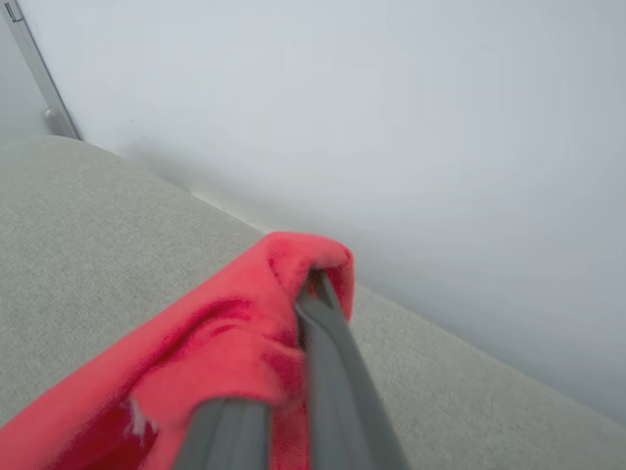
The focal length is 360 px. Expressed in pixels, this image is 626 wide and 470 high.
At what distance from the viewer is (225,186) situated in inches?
22.81

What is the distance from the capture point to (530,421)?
271 mm

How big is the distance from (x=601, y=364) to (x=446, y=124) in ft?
1.089

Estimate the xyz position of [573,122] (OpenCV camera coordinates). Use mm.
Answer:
(210, -91, 297)

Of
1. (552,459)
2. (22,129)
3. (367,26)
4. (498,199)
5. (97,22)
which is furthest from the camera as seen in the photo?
(22,129)

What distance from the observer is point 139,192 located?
407 millimetres

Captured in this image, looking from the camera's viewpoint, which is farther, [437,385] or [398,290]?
[398,290]

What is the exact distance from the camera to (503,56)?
0.293 meters

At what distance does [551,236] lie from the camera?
1.182 feet

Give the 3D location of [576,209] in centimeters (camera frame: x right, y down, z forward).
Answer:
(23.8, -2.3, 33.4)

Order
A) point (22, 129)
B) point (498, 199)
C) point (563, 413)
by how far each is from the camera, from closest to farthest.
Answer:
point (563, 413) → point (498, 199) → point (22, 129)

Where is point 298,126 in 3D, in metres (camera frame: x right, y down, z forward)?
(-0.019, -0.133, 0.434)

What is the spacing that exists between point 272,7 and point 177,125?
0.266m

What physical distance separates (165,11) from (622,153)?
19.90 inches

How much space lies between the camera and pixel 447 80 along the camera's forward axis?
0.324 meters

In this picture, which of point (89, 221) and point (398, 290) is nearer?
point (89, 221)

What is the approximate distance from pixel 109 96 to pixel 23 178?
0.268 metres

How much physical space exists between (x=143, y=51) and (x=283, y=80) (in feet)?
0.809

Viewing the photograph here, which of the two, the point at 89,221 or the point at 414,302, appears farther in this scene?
the point at 414,302

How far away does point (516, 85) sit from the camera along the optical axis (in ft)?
0.987

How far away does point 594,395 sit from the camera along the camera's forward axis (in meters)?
0.447

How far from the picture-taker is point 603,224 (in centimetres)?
33.0

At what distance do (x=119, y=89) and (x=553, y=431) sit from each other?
0.711 meters
